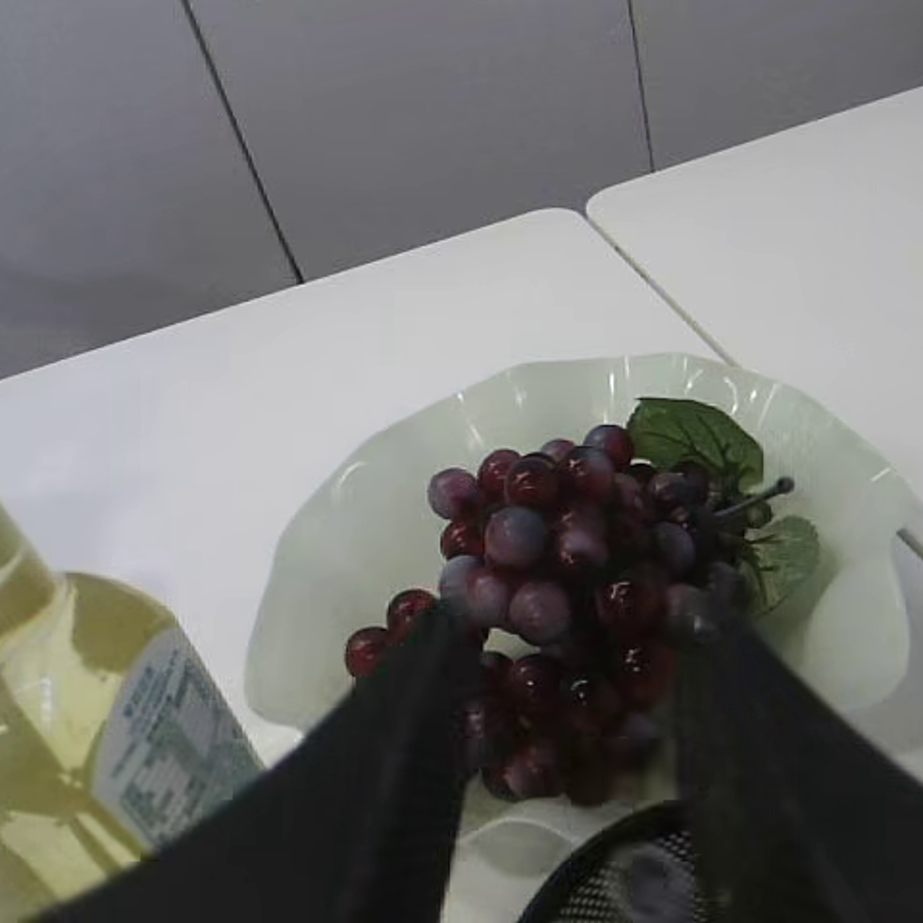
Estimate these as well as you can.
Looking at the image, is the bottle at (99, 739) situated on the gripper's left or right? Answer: left
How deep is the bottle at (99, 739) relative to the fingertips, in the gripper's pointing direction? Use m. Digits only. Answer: 0.054
